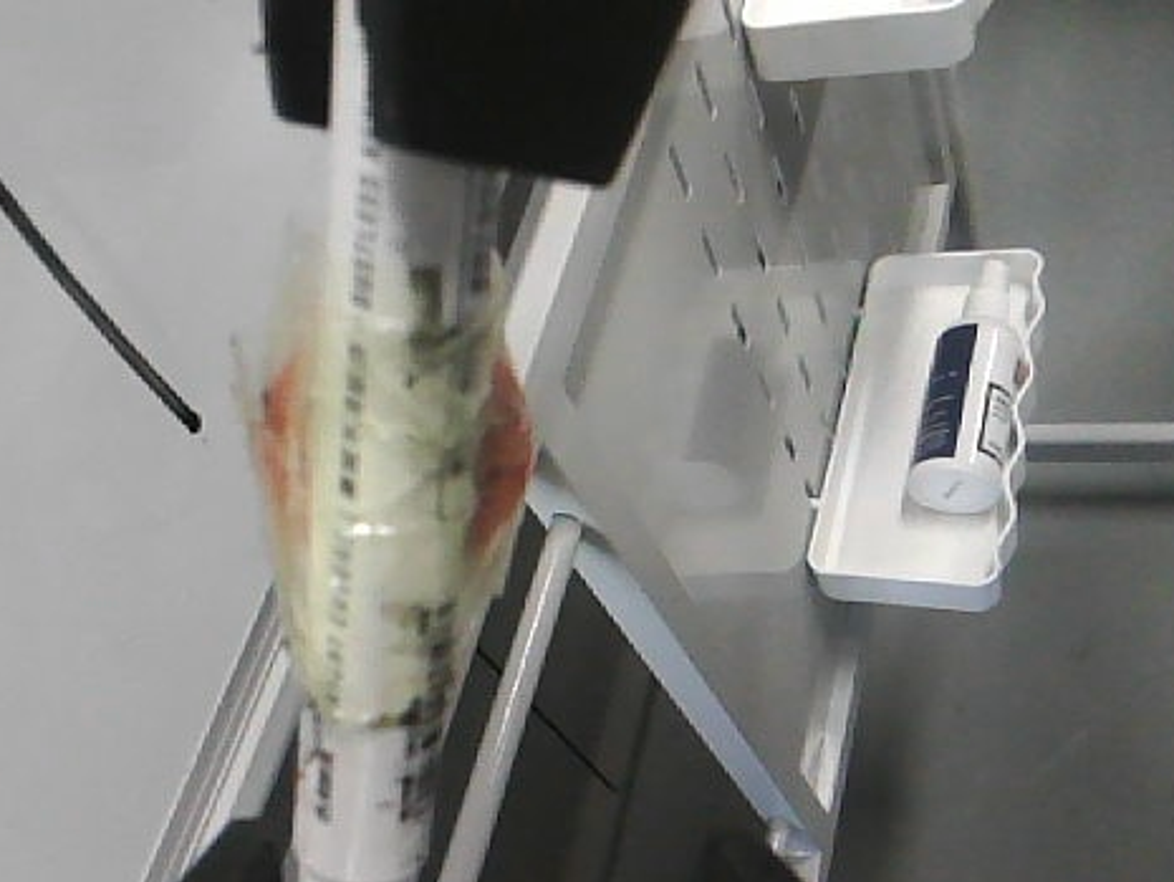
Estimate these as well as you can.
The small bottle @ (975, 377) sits 58.3 centimeters from the camera.
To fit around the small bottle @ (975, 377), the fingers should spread 3.7 centimeters.
